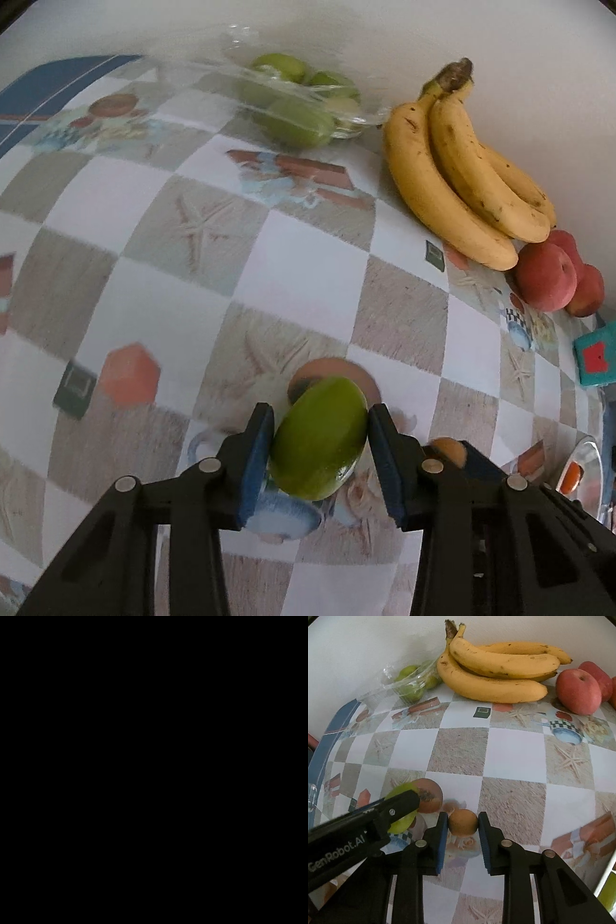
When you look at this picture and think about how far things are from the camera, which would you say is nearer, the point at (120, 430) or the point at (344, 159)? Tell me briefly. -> The point at (120, 430), I think.
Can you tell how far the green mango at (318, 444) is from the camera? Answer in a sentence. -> It's 3.9 inches away.
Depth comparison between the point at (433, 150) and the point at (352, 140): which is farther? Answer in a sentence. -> The point at (352, 140) is deeper.
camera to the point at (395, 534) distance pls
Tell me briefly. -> Around 4.8 inches.
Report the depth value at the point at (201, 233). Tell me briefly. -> 5.8 inches.
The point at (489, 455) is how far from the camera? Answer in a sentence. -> I'd estimate 6.3 inches.
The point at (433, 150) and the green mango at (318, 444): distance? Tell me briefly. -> 8.4 inches or so.
